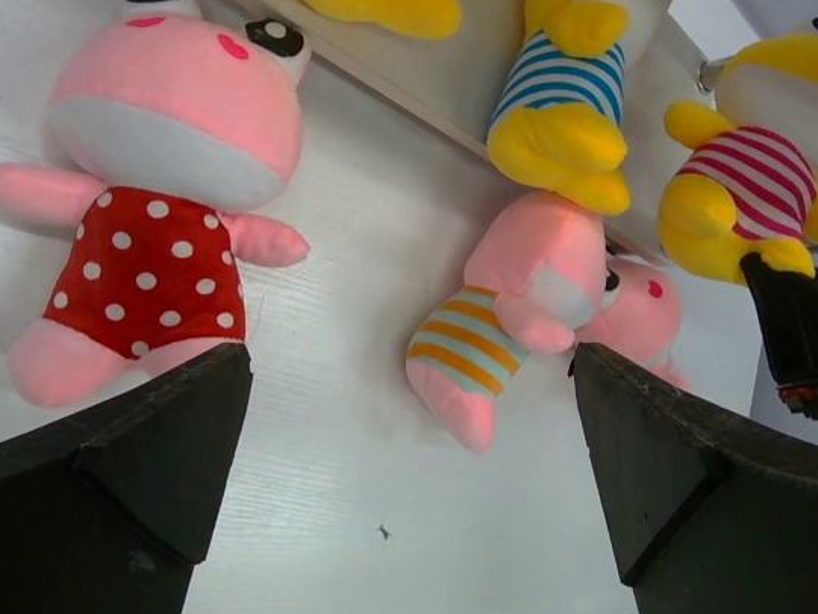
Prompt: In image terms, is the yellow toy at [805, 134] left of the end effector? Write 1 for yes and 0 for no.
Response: 0

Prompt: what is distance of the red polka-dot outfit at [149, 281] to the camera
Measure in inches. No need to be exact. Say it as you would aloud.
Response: Ten inches

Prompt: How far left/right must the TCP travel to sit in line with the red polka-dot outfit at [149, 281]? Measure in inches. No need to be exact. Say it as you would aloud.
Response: Left five inches

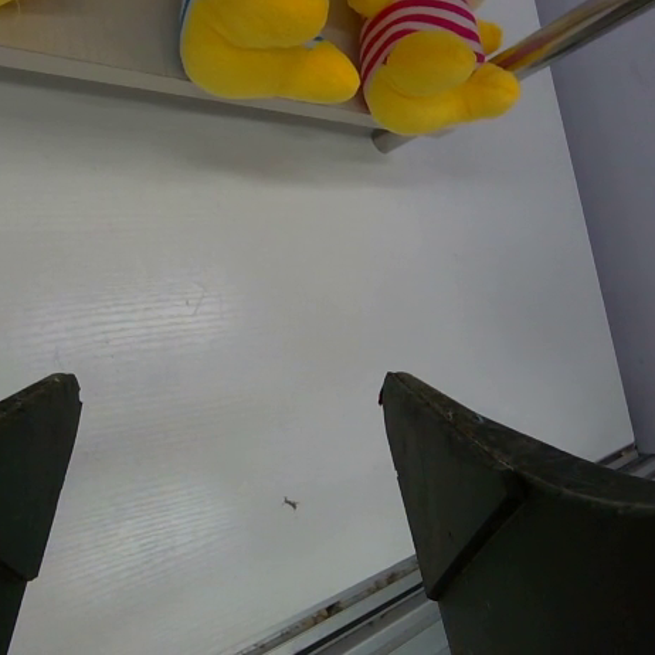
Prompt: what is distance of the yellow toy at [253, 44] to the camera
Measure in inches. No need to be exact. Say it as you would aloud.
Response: Ten inches

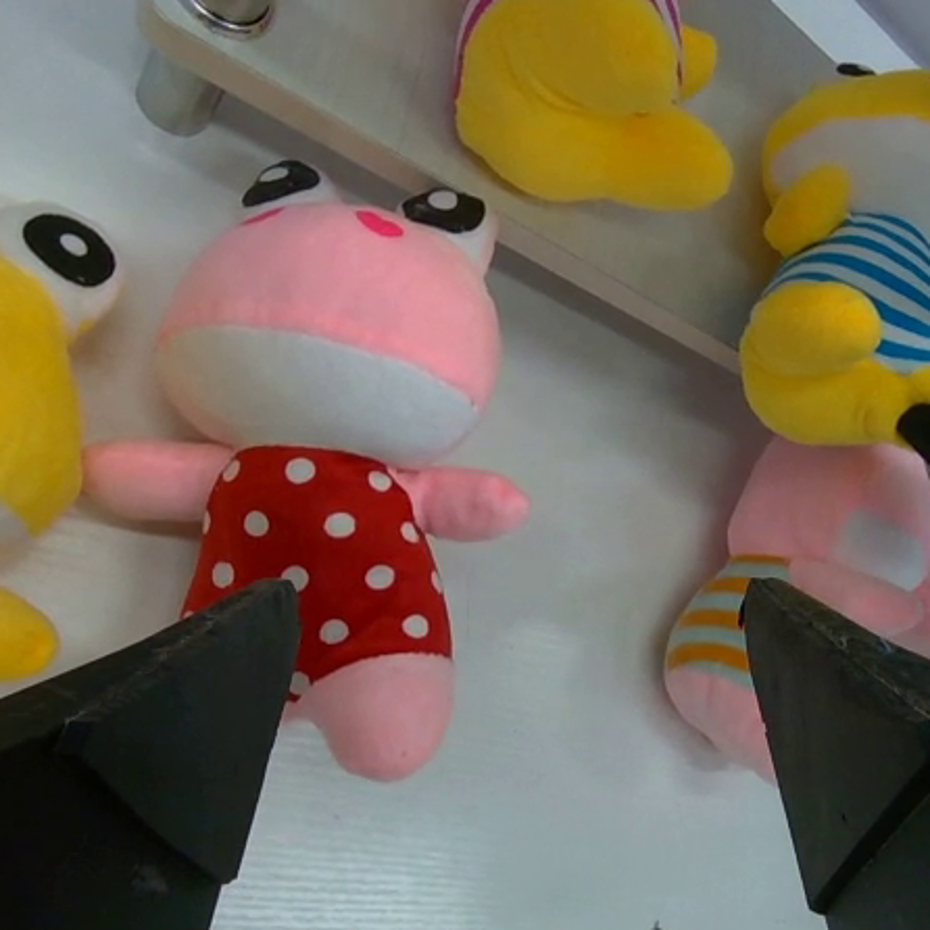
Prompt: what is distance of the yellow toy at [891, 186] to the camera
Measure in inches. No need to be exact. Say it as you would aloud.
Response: Thirteen inches

